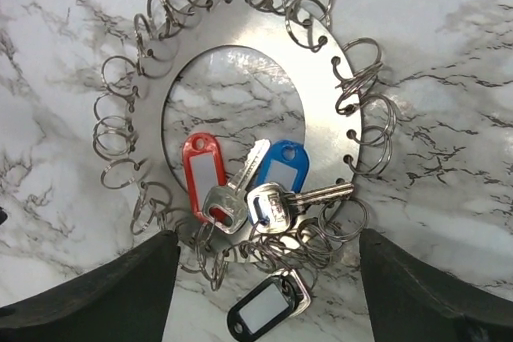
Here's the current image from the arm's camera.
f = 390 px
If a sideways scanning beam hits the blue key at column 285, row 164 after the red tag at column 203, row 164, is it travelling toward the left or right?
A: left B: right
B
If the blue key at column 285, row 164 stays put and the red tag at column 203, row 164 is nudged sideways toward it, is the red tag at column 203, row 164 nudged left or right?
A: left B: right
B
